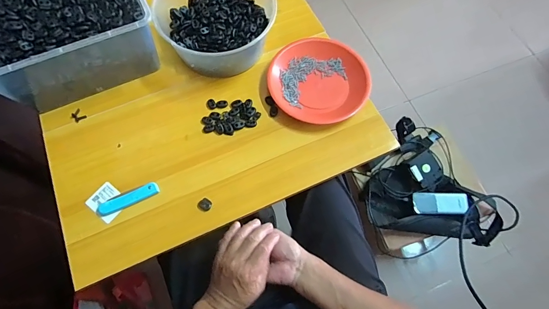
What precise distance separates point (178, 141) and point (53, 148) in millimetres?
221

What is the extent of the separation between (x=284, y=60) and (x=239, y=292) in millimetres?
443

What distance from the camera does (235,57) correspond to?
628mm

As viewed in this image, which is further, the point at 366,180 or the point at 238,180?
the point at 366,180

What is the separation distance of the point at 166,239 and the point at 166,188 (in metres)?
0.09

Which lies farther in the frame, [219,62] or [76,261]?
[219,62]

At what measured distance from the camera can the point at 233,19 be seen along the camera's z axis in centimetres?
65.3

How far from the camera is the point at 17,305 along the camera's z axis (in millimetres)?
615

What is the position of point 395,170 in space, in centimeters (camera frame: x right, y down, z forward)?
(32.1, 4.1, 85.8)

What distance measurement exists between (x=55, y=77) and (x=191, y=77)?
0.775 ft

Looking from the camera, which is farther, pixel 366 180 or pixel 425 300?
pixel 425 300

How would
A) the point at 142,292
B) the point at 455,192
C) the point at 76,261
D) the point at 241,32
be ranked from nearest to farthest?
the point at 76,261, the point at 241,32, the point at 455,192, the point at 142,292

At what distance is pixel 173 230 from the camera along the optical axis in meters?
0.58

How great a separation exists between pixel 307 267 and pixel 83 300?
0.61m

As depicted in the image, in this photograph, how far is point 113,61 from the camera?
0.58m

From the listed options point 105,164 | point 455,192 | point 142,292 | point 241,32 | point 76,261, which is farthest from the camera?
point 142,292

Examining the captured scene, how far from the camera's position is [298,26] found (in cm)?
74.2

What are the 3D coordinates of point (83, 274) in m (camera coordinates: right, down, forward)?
(-0.301, 0.189, 0.508)

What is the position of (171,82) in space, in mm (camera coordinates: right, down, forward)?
(-210, -146, 657)

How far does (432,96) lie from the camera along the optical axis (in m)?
1.65

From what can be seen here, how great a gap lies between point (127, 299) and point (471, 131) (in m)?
1.57

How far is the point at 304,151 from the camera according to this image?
2.065ft

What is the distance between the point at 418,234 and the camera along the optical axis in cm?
80.7
